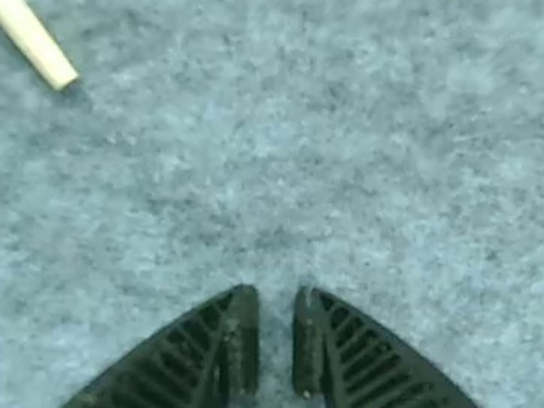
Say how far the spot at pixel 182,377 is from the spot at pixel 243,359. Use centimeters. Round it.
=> 1cm.
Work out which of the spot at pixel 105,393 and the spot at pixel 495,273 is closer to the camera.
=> The spot at pixel 105,393.
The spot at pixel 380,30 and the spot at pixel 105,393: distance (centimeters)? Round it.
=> 7cm.
